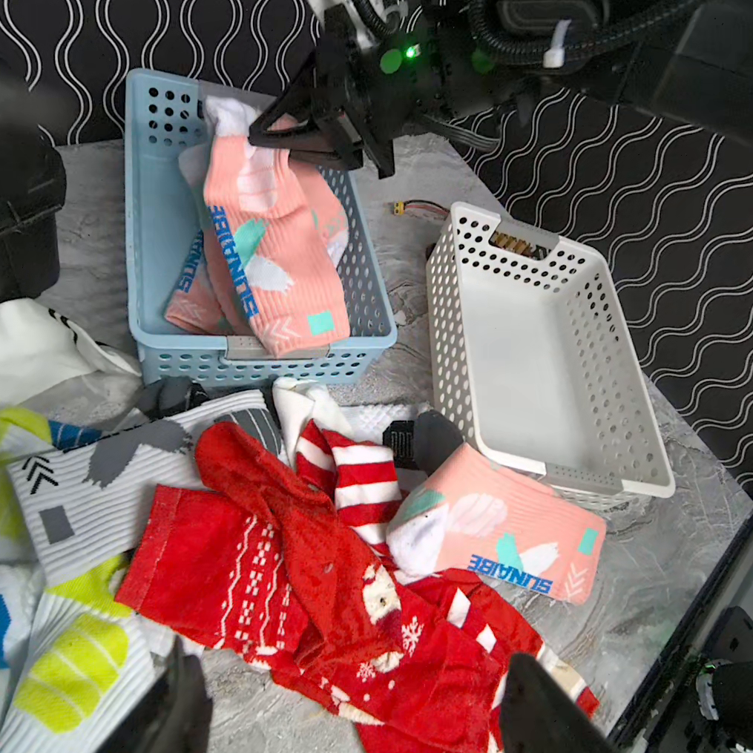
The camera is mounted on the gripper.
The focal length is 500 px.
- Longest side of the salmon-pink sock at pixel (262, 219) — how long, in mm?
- 215 mm
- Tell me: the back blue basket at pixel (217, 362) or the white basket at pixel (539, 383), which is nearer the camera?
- the back blue basket
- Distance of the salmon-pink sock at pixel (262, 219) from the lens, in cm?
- 41.6 cm
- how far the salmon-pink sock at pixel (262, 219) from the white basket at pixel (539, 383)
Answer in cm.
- 35.3 cm
